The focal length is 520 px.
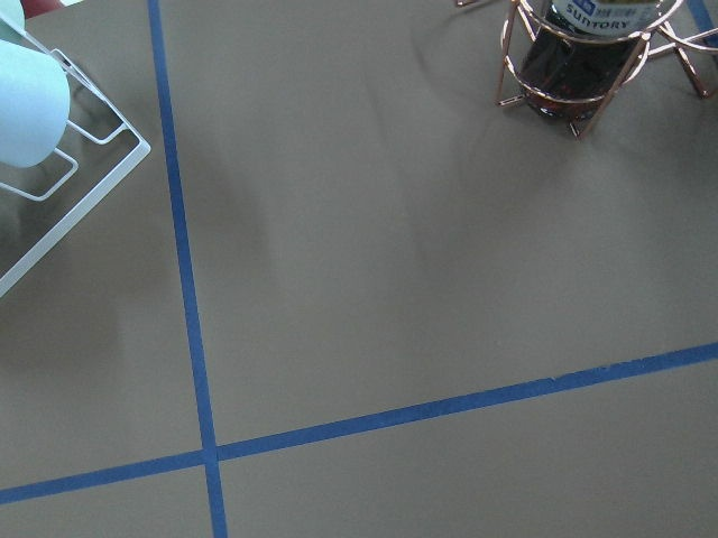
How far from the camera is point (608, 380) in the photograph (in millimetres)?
327

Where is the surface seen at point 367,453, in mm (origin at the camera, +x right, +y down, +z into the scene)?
(5, 119, 342)

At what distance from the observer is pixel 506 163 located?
36.6cm

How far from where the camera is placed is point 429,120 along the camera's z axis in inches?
15.02

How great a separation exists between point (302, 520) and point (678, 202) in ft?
1.06

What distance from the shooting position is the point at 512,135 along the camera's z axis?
370 millimetres

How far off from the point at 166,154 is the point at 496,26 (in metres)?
0.27

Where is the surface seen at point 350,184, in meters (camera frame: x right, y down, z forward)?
(-0.007, -0.064, 0.381)

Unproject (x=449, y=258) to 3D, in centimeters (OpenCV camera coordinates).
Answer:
(6.2, -0.9, 35.9)

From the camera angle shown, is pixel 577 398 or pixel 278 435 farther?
pixel 278 435

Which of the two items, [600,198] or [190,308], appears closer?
[600,198]

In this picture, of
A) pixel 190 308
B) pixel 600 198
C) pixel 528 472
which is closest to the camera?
pixel 528 472

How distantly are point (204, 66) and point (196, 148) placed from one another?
0.233 feet

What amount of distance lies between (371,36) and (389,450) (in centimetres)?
30.5

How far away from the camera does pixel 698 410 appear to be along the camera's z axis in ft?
1.03

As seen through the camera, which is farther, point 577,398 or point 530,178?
point 530,178

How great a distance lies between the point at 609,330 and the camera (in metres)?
0.33

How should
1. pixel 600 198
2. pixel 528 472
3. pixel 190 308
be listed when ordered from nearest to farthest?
pixel 528 472 → pixel 600 198 → pixel 190 308

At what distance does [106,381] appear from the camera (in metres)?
0.38

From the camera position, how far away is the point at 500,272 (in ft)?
1.15

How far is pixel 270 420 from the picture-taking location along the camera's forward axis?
356mm

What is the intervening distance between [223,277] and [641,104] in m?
0.32

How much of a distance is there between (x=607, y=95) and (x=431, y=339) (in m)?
0.18
